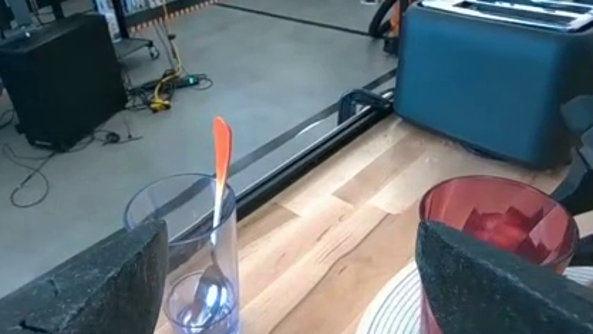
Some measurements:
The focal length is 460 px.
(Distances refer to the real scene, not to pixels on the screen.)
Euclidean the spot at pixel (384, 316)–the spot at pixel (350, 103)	39.7 cm
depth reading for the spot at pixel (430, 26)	61.0 cm
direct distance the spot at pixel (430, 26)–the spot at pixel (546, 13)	12.9 cm
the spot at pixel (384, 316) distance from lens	43.1 cm
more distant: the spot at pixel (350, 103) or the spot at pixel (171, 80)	the spot at pixel (171, 80)
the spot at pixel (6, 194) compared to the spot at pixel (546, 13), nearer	the spot at pixel (546, 13)
